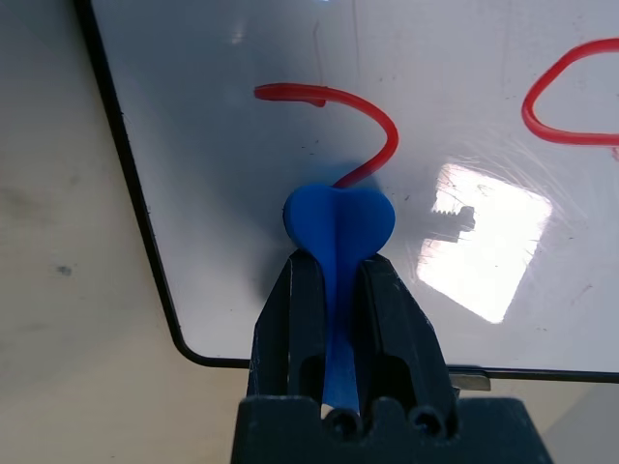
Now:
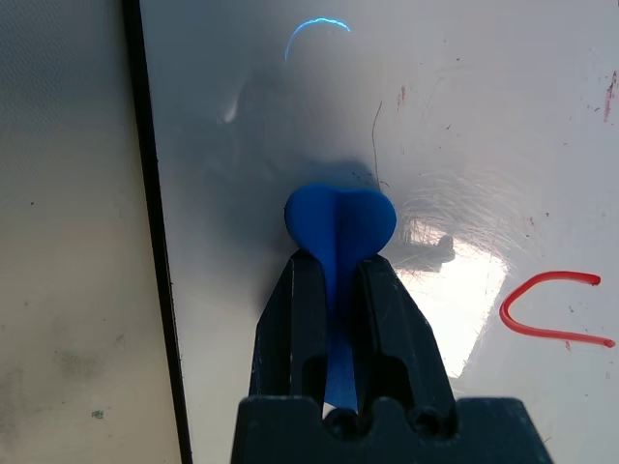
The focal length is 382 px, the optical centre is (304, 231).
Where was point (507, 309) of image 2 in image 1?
[537, 106]
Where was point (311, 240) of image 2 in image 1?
moved
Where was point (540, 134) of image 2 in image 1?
out of view
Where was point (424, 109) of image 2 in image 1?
out of view
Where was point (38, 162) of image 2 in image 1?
out of view
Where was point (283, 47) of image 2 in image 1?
out of view
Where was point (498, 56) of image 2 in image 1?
out of view
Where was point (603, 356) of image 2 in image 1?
out of view
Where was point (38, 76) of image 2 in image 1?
out of view
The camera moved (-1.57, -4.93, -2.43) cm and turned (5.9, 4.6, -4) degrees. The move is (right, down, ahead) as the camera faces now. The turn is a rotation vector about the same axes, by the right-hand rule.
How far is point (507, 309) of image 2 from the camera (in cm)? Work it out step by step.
Same point in image 1: (537, 106)
Lens distortion: small
Corrected for the turn = (537, 106) rotated by (-5.9, -4.6, 4) degrees = (498, 167)
Shift in y = 167 - 309 = -142 px
Pixels from centre = 167 - 231 = -64 px
Depth = (focal length × move down - pixels from centre × move ahead) / shift = (382 × (-4.93) - (-64) × (-2.43)) / (-142) = (-1883.26 - 155.52) / (-142) = -2038.78 / (-142) = 14.4 cm
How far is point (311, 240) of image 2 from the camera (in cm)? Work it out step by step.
Same point in image 1: it moved, so can't triangulate
Depth ≈ 11.1 cm
